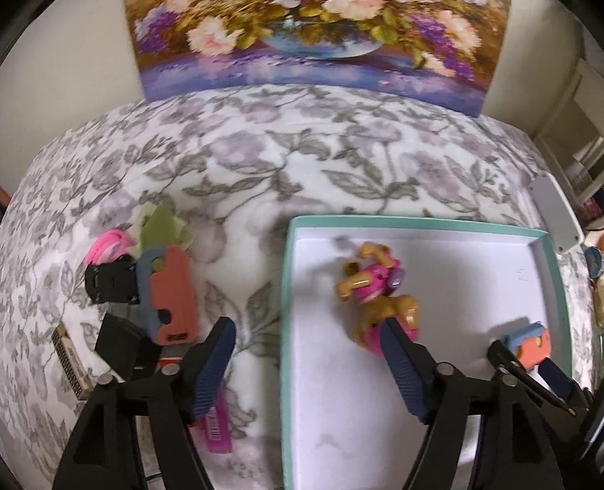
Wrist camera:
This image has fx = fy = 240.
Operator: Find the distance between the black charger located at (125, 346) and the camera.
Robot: 13.0cm
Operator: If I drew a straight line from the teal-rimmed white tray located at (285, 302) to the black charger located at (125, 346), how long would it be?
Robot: 12.5cm
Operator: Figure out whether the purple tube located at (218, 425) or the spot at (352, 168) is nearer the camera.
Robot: the purple tube located at (218, 425)
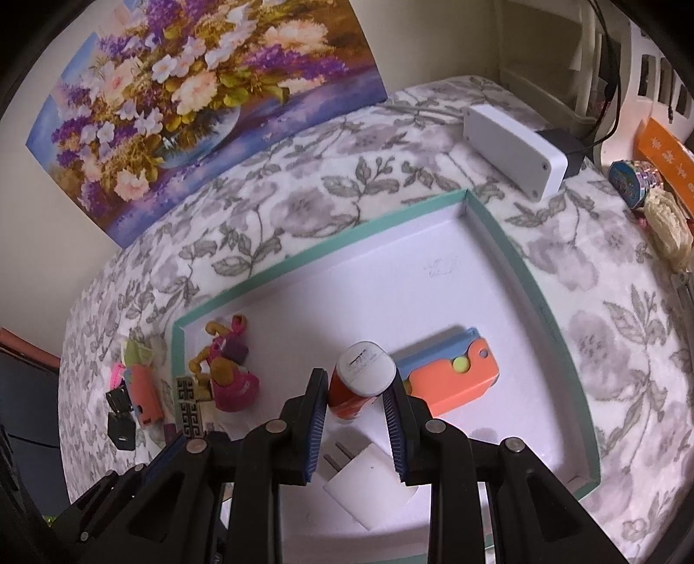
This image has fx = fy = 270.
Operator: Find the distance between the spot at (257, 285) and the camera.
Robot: 21.6cm
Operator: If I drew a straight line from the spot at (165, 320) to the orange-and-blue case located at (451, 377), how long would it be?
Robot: 31.9cm
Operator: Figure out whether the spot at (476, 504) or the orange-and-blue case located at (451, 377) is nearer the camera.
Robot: the spot at (476, 504)
